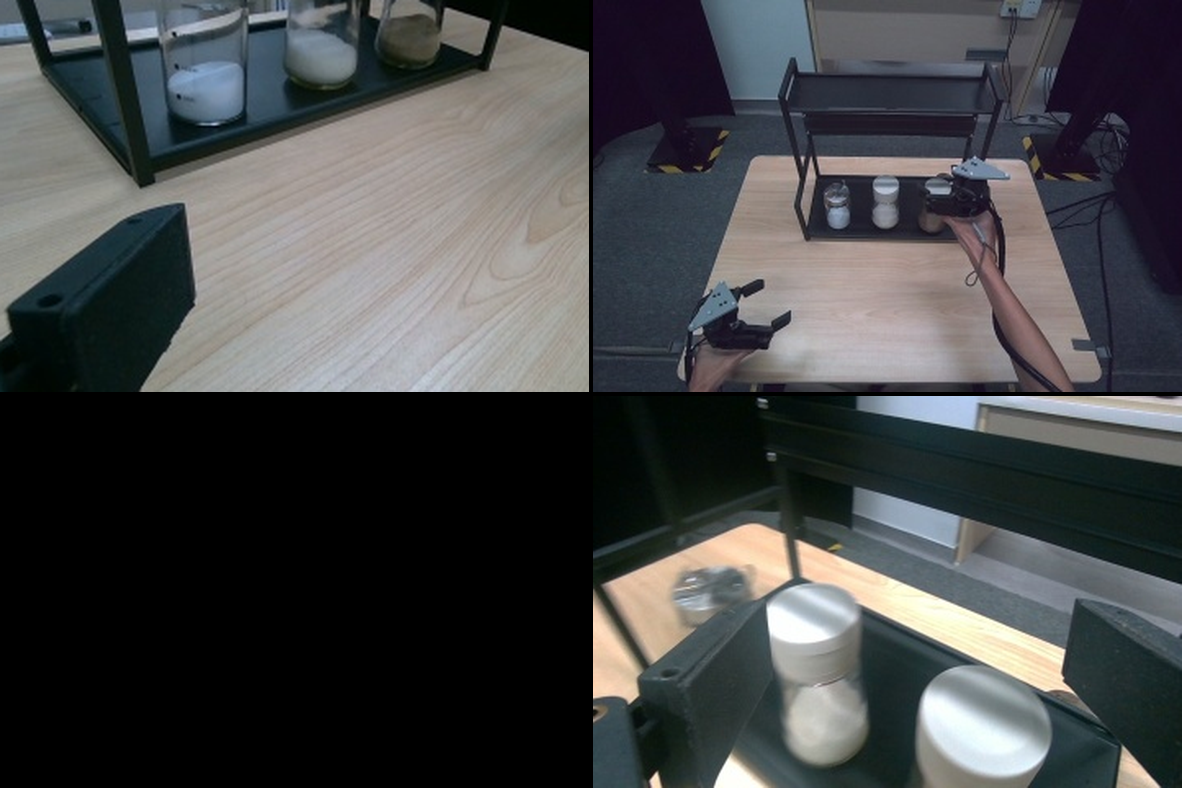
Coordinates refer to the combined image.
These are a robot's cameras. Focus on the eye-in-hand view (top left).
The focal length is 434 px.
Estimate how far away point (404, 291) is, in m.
0.214
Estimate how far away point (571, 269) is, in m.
0.238
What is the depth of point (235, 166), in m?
0.287
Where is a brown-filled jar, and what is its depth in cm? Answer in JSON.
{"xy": [410, 17], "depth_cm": 41.2}
